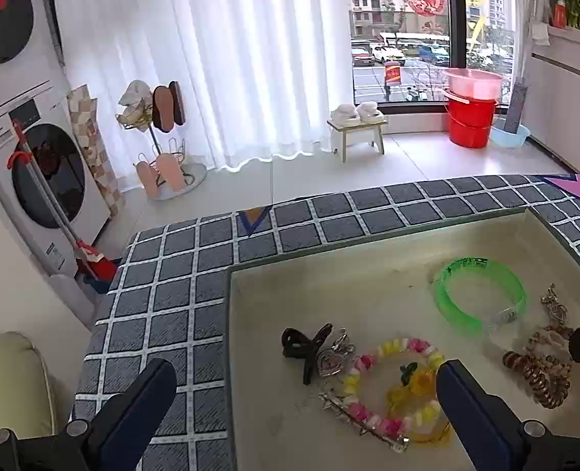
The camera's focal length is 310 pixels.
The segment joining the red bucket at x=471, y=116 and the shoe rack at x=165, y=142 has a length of 1747 mm.
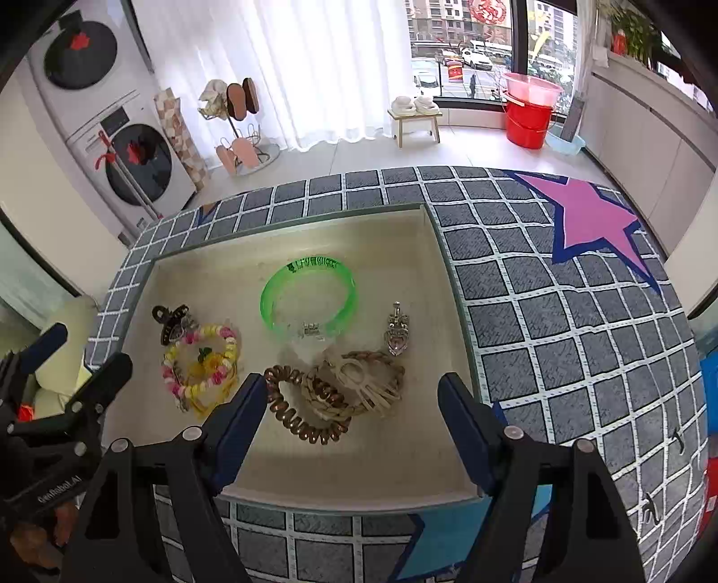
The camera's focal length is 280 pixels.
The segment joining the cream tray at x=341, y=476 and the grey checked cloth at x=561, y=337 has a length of 181 mm.
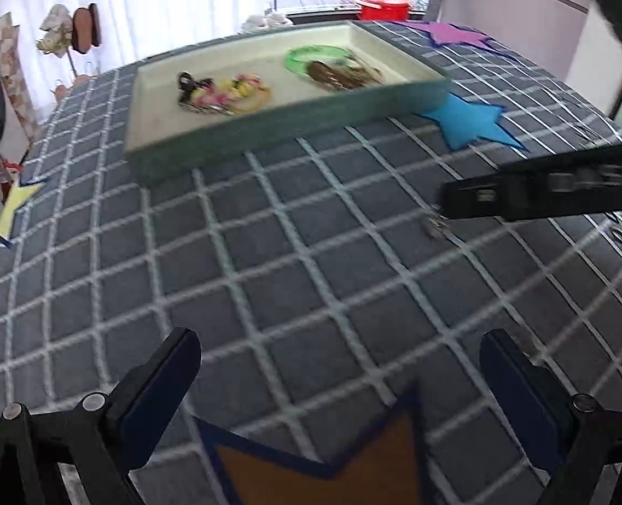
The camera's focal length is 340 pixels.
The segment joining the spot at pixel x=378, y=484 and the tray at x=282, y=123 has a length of 235 mm.
